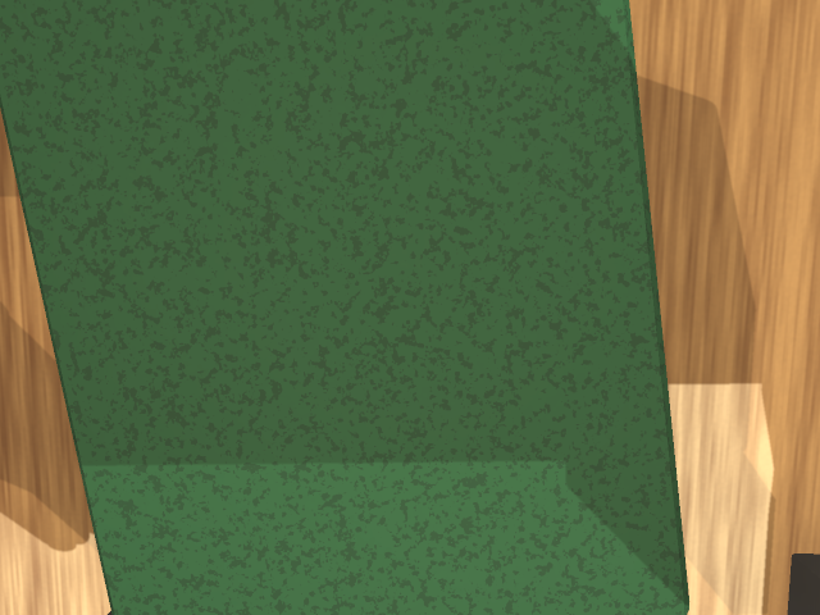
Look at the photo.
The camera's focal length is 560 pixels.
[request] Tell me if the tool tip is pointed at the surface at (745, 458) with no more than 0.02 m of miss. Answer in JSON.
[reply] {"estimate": false}
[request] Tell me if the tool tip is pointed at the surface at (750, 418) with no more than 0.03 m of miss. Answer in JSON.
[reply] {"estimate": false}
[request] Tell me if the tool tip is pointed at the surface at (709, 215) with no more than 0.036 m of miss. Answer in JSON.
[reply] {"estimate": false}
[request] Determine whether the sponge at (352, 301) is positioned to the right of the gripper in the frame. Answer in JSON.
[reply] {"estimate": false}
